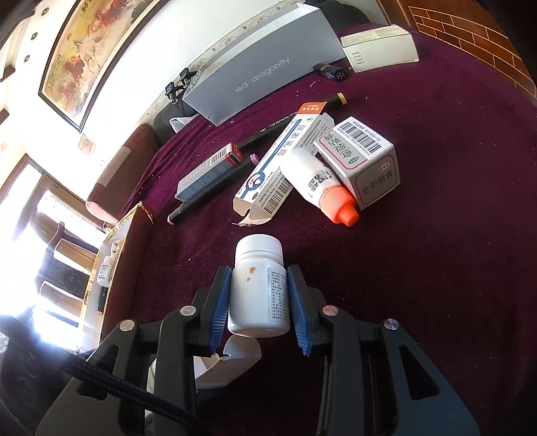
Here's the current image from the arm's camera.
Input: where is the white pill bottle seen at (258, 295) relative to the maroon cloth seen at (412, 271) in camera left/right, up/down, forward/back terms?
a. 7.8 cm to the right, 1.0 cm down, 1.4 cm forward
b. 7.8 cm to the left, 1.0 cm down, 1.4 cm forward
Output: b. 7.8 cm to the left, 1.0 cm down, 1.4 cm forward
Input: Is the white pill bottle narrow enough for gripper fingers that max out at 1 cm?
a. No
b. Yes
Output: a. No
